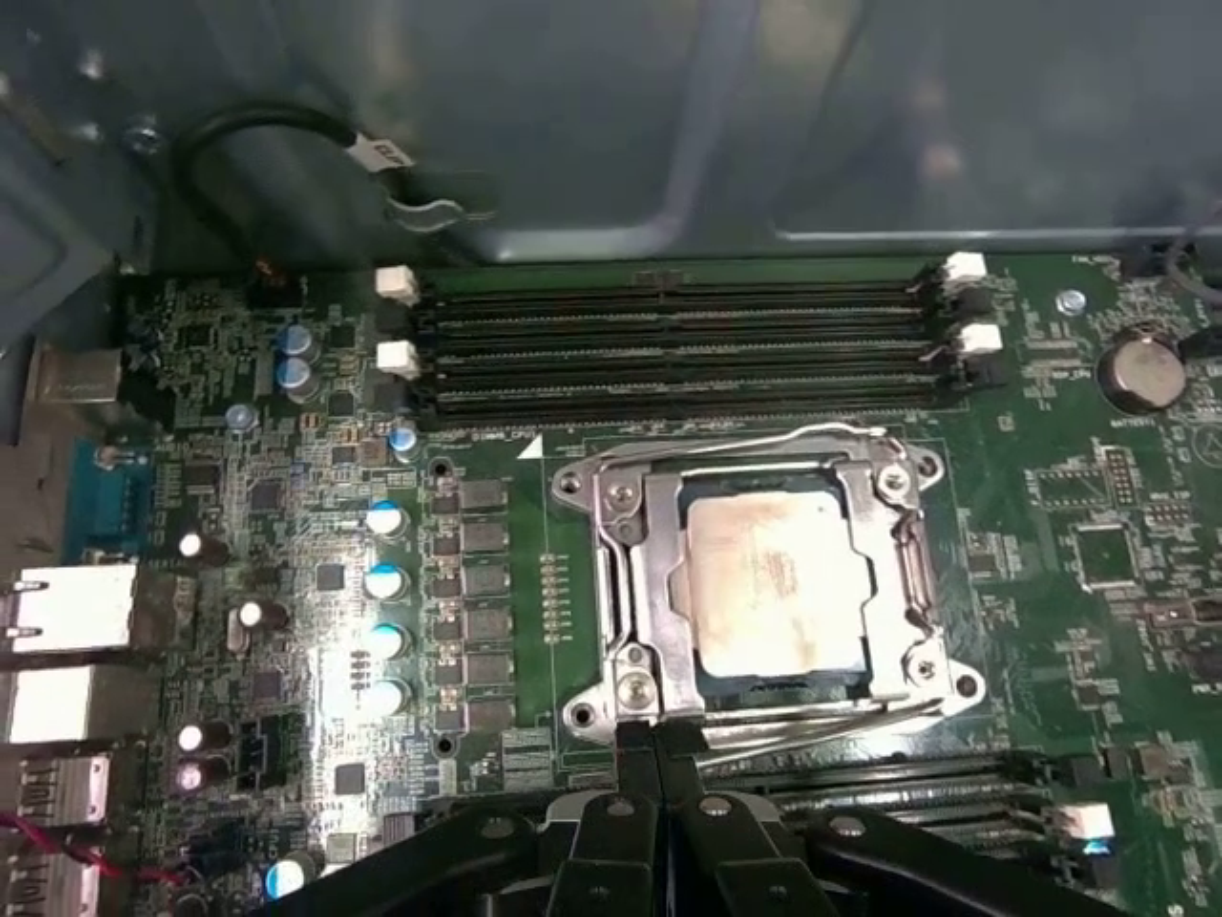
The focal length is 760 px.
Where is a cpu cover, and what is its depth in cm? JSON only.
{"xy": [762, 583], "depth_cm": 18.1}
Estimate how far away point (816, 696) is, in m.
0.179
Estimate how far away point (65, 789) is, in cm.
15.3
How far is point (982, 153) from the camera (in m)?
0.178
